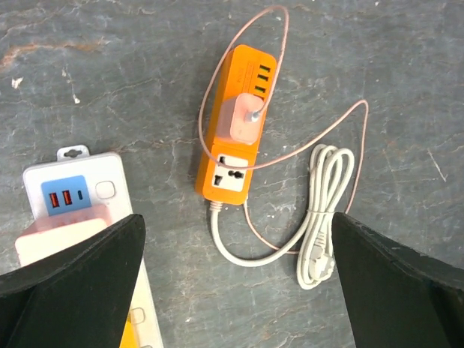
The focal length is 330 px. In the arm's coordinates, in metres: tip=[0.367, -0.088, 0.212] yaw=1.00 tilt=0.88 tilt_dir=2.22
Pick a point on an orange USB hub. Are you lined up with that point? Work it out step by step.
Orange USB hub: at (248, 70)
Where the gripper would land, going straight down: (164, 186)
Offset right in the picture ≈ 0.080 m
Offset up in the picture ≈ 0.117 m
Picture right, in the arm's axes = (cos(yaw), sin(yaw)) = (cos(1.00), sin(1.00)) = (0.540, 0.841)
Picture up, in the arm's axes = (-sin(yaw), cos(yaw)) = (-0.841, 0.540)
Move = offset right × picture right + offset up × picture up = 0.080 × (0.540, 0.841) + 0.117 × (-0.841, 0.540) = (-0.055, 0.130) m
New position = tip + move = (0.367, -0.088) + (-0.055, 0.130) = (0.312, 0.042) m
Distance to move = √((-0.055)² + 0.130²) = 0.141 m
Lined up (within 0.02 m)? 0.141 ≥ 0.02, so no
